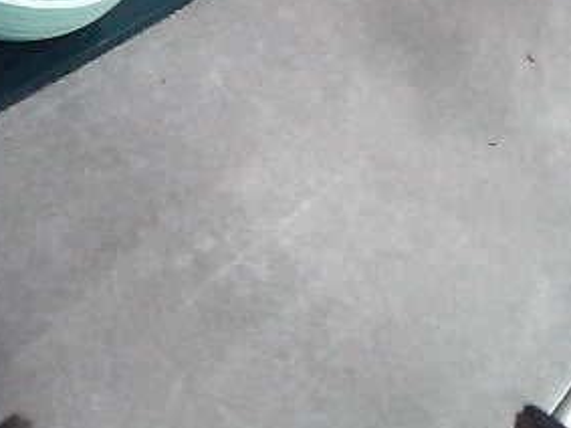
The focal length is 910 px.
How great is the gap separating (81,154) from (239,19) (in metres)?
0.12

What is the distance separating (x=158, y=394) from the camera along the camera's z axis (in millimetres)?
341

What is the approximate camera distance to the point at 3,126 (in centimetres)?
35.9

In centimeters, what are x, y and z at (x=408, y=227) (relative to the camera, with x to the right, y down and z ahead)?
(5.8, 0.6, 43.0)

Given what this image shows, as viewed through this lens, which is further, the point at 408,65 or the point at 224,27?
the point at 408,65

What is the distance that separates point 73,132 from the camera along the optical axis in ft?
1.22

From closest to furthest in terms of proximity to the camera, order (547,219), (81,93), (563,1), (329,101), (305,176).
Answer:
1. (81,93)
2. (305,176)
3. (329,101)
4. (547,219)
5. (563,1)

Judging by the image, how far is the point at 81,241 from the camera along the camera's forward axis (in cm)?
35.2

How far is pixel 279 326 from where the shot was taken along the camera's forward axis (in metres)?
0.38

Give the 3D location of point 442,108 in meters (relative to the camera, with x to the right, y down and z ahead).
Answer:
(0.082, -0.055, 0.475)

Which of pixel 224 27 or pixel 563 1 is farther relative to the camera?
pixel 563 1

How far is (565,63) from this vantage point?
1.766ft

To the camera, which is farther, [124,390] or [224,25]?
[224,25]

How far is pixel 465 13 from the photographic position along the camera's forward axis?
0.52m

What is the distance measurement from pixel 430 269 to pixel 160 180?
0.440ft

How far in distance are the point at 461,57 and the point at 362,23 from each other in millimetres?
62

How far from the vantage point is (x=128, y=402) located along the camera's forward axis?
0.33 metres

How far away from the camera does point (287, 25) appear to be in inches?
17.73

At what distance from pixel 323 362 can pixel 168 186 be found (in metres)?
0.10

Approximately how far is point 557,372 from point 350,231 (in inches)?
4.79

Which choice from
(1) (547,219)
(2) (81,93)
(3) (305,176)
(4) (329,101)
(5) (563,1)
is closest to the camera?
(2) (81,93)

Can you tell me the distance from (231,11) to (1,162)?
0.14 metres

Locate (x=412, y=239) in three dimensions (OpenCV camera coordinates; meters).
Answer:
(0.059, 0.012, 0.429)
